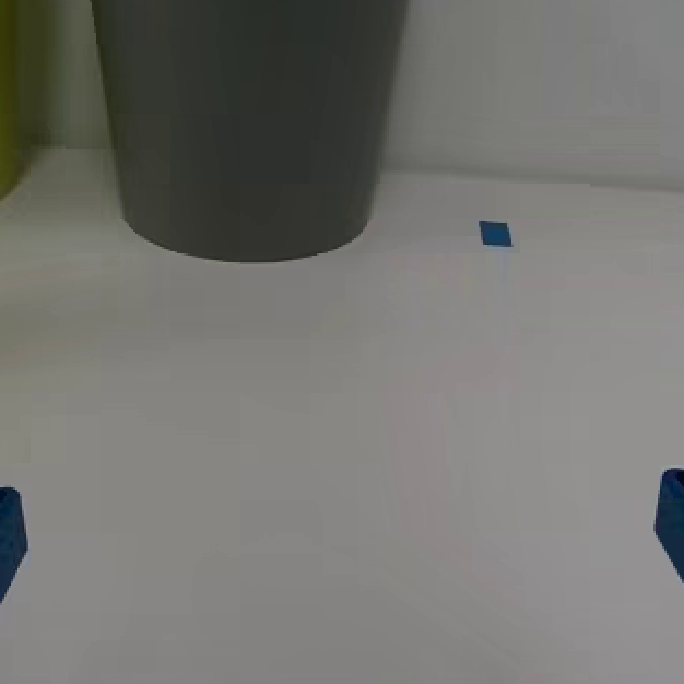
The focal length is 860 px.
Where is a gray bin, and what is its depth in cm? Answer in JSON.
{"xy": [248, 22], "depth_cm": 41.6}
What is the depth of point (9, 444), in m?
0.331
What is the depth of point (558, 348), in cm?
42.8
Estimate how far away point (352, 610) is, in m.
0.272
